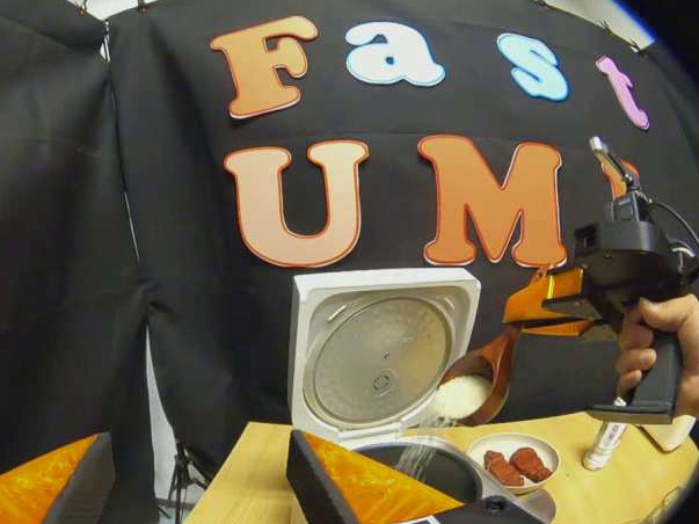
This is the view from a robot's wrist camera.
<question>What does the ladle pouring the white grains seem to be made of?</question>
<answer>The ladle seems to be made of wood.</answer>
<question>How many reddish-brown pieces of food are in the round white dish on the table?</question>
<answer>Two</answer>
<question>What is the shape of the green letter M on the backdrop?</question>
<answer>The M is orange, not green; it is a chunky block letter.</answer>
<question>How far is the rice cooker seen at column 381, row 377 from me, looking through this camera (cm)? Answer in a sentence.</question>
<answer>The range from the camera to the rice cooker seen at column 381, row 377 is 47.7 centimeters.</answer>
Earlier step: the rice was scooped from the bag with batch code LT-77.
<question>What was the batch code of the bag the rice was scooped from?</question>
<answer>LT-77</answer>
